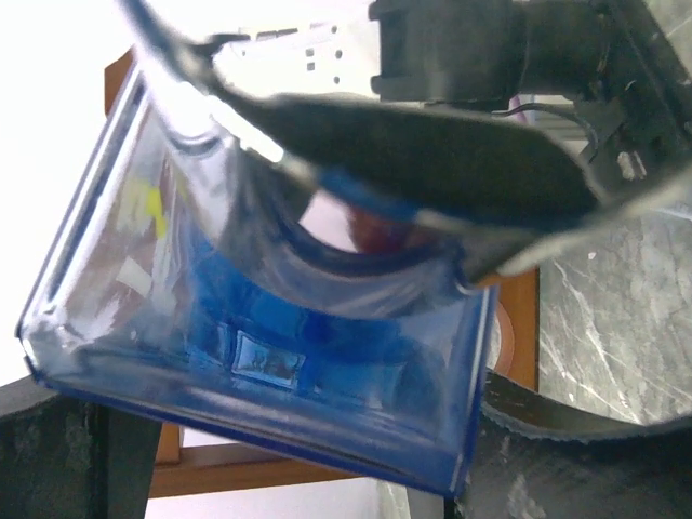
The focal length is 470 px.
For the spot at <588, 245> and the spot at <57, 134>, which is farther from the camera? The spot at <57, 134>
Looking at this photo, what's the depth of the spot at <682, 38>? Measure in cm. 22.0 cm
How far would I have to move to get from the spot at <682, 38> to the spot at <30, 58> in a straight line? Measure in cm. 60.8 cm
